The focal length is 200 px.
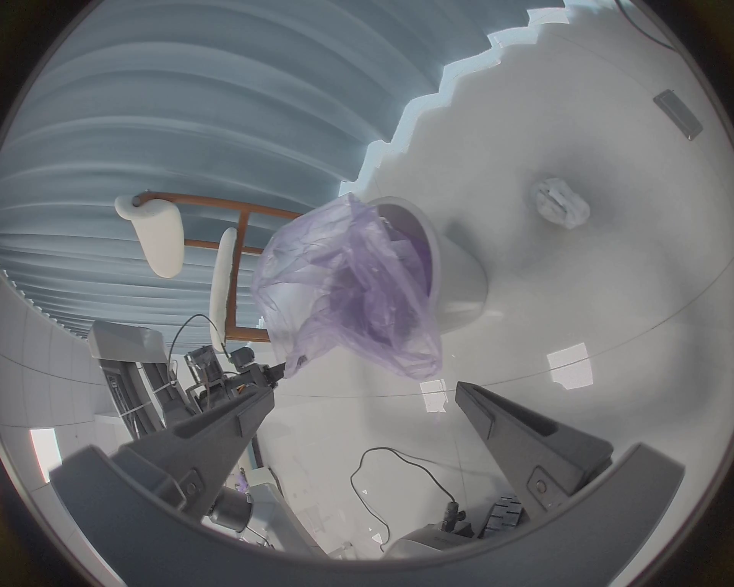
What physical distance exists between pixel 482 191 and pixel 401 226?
23.9cm

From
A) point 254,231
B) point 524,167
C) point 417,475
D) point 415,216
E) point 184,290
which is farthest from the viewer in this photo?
point 184,290

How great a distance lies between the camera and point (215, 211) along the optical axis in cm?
64.7

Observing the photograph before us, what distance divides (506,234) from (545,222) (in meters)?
0.078

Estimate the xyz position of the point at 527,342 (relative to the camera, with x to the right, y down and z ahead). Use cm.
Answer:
(28.5, 8.6, 29.0)

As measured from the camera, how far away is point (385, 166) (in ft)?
2.027

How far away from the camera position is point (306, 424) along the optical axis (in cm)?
100.5

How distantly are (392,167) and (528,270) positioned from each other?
20.56 inches

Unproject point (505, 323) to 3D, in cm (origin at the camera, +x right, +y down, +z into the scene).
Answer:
(26.0, 5.5, 32.7)

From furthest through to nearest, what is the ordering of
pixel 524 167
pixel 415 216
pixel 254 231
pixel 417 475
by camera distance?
pixel 254 231 > pixel 417 475 > pixel 524 167 > pixel 415 216

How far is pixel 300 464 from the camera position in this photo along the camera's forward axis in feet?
3.658

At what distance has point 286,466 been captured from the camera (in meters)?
1.402

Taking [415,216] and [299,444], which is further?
[299,444]

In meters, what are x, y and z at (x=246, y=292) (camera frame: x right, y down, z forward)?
(-0.856, -0.019, 1.273)

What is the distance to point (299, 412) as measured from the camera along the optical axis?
108.8cm

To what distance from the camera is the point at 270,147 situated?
486 mm

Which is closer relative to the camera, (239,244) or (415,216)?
(415,216)

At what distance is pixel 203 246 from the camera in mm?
667

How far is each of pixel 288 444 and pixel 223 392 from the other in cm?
149.4

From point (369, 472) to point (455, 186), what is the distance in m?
0.942

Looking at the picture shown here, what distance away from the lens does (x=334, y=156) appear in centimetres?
59.1

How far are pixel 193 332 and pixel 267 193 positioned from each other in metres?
1.934

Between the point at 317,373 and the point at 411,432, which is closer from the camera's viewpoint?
the point at 411,432
